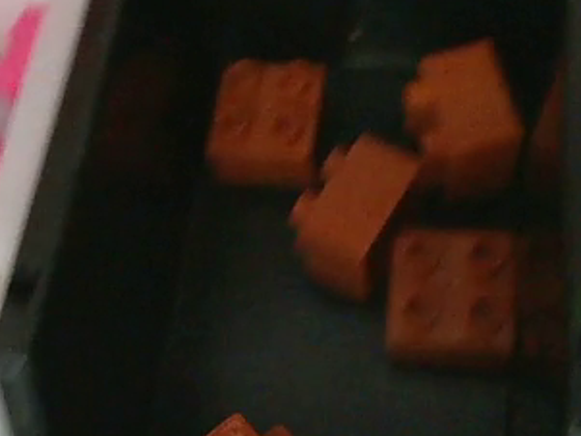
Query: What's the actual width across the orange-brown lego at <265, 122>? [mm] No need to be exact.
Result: 31 mm.
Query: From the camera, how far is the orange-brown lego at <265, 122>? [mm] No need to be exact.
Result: 226 mm.
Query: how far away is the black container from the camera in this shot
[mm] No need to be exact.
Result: 220 mm.
